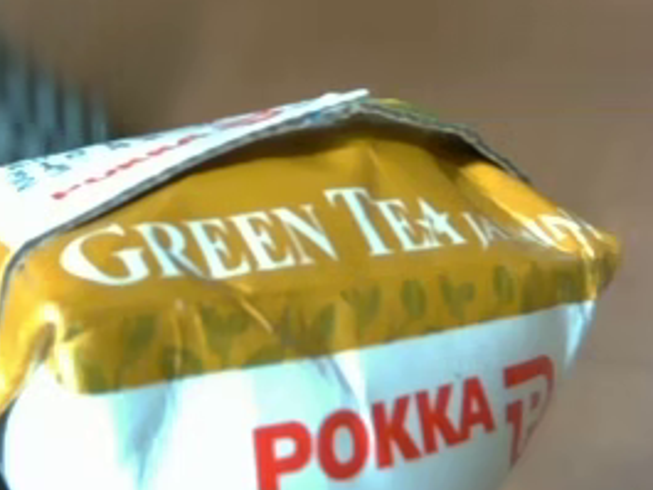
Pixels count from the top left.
depth to the spot at (149, 245) - 6 centimeters
depth of the spot at (464, 20) - 43 centimeters
measured depth of the spot at (567, 257) - 7 centimeters
depth of the spot at (97, 230) - 6 centimeters
the spot at (508, 23) ↔ the spot at (567, 257) distance - 37 centimeters
